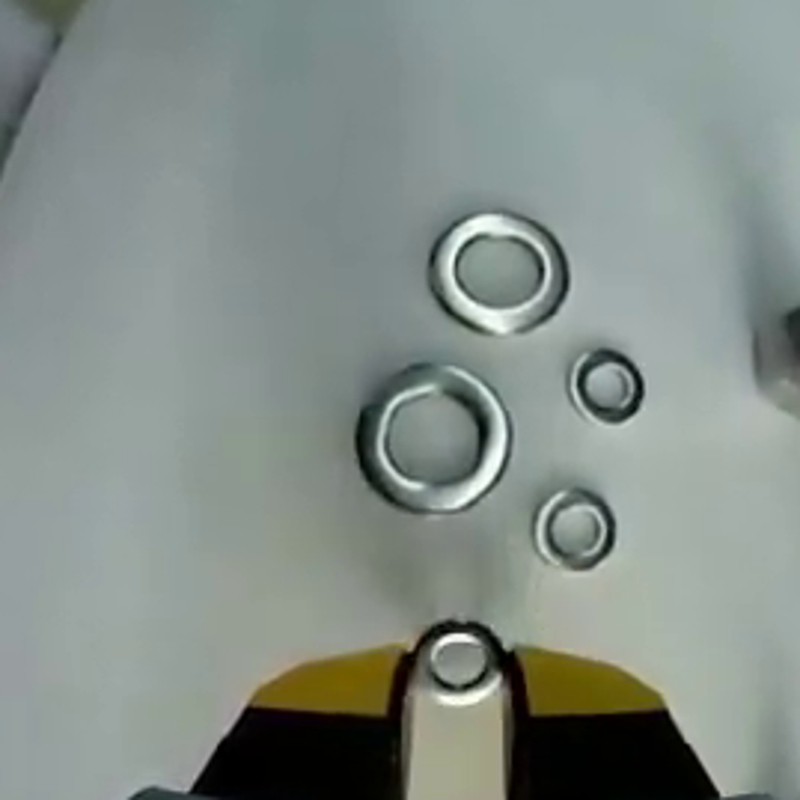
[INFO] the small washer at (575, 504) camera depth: 0.14 metres
